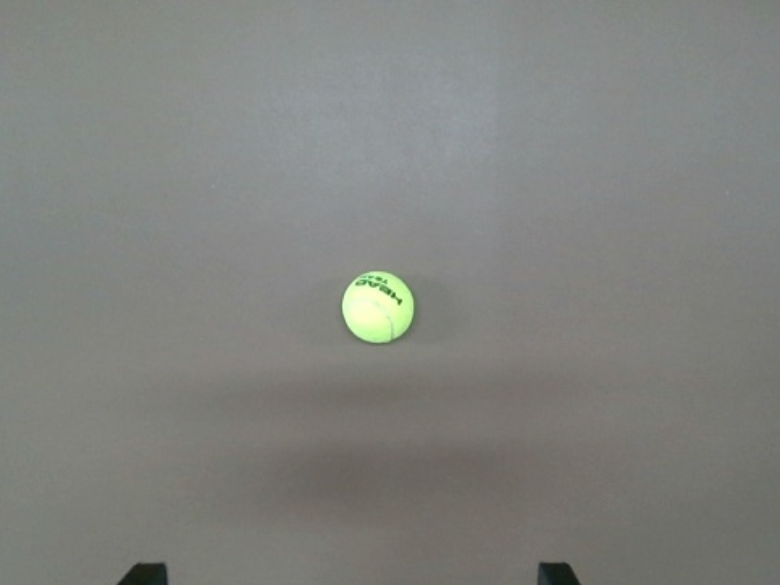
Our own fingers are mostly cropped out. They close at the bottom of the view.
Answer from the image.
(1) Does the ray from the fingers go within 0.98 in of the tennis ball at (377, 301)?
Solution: No
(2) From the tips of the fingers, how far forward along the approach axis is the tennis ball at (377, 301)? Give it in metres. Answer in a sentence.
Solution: The gripper's remaining advance to be level with the tennis ball at (377, 301) is 0.402 m.
